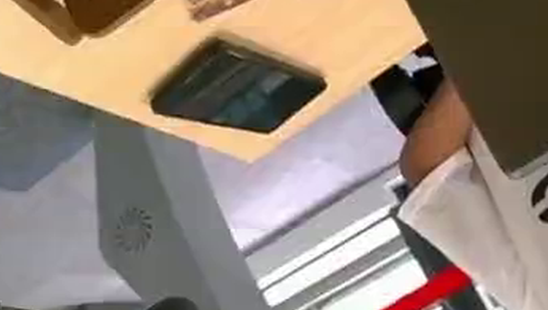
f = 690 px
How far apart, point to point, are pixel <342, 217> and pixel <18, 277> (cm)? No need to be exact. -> approx 169 centimetres
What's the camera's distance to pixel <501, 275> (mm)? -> Depth: 937 millimetres.
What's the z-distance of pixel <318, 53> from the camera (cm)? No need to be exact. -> It's about 58 centimetres away.
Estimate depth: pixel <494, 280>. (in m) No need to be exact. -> Estimated at 0.94 metres.
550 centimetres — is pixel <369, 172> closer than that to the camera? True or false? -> true
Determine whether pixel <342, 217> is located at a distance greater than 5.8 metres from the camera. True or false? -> false
